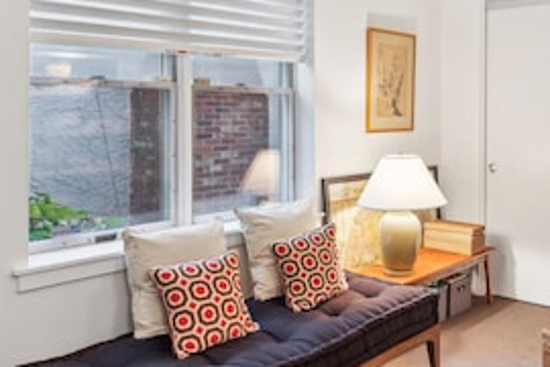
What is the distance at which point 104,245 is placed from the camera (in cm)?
286

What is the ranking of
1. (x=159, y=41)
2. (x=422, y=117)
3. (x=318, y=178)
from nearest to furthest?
(x=159, y=41) → (x=318, y=178) → (x=422, y=117)

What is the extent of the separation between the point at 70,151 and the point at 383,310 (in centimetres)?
147

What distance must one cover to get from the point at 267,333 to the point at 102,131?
42.9 inches

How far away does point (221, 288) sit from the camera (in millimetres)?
2634

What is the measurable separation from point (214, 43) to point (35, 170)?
1.00m

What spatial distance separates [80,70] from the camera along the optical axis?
2.76 metres

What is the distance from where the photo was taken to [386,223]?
11.8ft

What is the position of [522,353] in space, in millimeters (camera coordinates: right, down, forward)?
(1313, 898, 3358)

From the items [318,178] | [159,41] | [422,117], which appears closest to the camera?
[159,41]

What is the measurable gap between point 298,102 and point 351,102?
1.18 ft

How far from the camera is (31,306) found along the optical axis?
101 inches

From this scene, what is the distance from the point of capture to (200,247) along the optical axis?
2795mm

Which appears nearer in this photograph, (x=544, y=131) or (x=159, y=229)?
(x=159, y=229)

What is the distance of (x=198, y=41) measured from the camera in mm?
3084

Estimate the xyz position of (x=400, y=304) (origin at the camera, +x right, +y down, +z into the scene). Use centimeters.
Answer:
(57, 54, 290)

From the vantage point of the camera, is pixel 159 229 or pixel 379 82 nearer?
pixel 159 229

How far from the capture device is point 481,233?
13.4ft

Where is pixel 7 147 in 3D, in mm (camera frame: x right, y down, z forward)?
(-932, -137, 2453)

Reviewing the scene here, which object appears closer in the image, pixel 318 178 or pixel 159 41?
pixel 159 41

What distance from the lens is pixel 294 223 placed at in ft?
10.4

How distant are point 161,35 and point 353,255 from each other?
169 cm

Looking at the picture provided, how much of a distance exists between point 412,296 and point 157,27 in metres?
1.67
